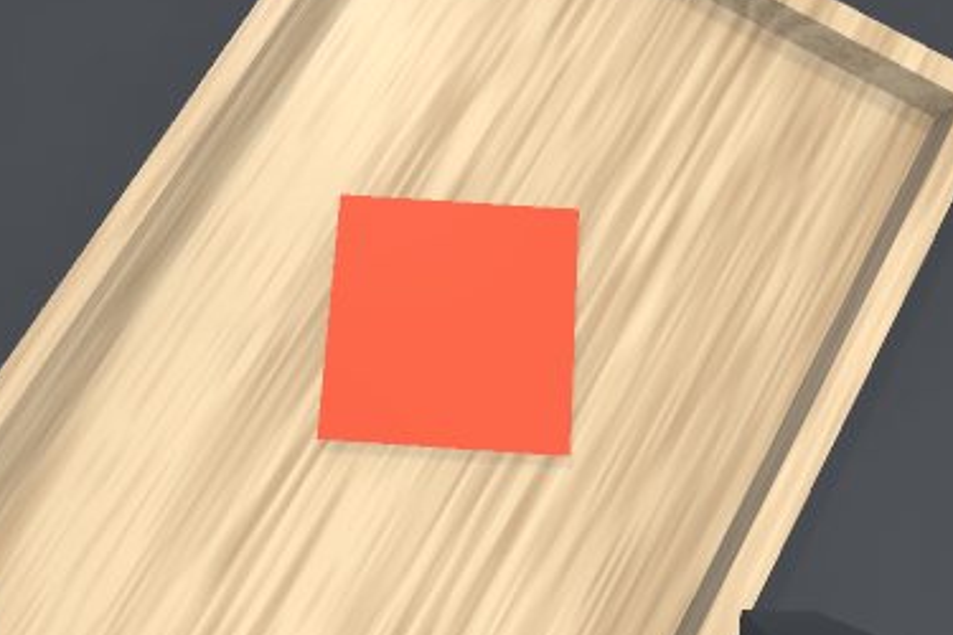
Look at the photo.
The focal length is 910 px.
I'm aiming for the tray at (466, 85): left or right from here?
Right, judging by the image.
For alignment with the tile at (451, 326), how should the TCP move sideways and vertically in the tool frame, in centimeters?
0.9 cm right and 0.9 cm up, then it's aligned.
you're the gripper. is the spot at (926, 201) less than 6 cm from your fingertips? Reply YES or NO.
NO
How far should the fingers shift up or down, in the wrist frame, to be in line with the tray at (466, 85), in centimeters?
Go 6.2 cm up.
Along the approach direction, how far is the tray at (466, 85) past the fingertips, in centimeters?
12.6 cm ahead.
Distance of the tile at (451, 326) from the lens, in centimeters?
20.0 cm.
